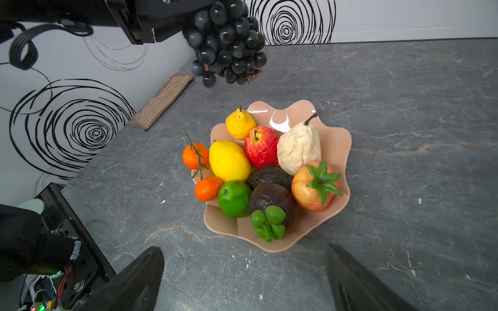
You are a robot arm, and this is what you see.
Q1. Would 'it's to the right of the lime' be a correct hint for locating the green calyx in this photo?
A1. Yes

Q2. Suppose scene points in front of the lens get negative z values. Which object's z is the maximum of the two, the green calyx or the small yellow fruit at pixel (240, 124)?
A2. The green calyx

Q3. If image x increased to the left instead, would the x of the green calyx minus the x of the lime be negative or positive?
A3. Negative

